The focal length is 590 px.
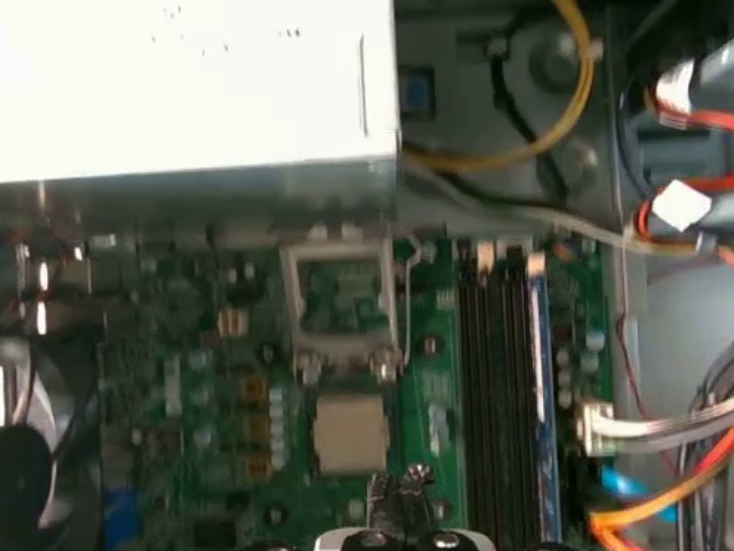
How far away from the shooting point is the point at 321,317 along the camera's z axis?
0.900 feet

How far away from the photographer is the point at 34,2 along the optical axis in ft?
0.446

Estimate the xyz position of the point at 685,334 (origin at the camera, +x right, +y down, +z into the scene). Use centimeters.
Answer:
(15.2, 2.8, 27.9)

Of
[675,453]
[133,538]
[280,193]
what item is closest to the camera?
[280,193]

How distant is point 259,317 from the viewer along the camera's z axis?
276mm

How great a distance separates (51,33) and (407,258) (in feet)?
0.549

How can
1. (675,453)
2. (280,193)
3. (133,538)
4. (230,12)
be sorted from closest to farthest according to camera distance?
(230,12)
(280,193)
(675,453)
(133,538)

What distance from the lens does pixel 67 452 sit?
22.3 cm

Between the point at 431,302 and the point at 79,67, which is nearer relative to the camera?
the point at 79,67

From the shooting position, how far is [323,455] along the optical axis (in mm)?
267

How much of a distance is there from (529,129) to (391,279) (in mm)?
102

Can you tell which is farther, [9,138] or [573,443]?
[573,443]

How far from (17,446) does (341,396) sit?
0.132 metres

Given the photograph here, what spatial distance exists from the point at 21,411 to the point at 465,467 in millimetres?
183

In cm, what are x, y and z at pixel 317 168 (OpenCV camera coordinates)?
(-1.2, -2.6, 14.1)

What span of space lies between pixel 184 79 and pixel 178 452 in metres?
0.197

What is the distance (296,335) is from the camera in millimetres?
265

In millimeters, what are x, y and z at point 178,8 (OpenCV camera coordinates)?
(-44, -62, 134)

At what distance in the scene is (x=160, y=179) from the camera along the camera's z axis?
0.147 meters

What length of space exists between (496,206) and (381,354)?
0.279 ft

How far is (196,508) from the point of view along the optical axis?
10.82 inches

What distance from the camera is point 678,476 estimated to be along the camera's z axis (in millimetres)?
219

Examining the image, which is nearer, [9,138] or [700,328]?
[9,138]
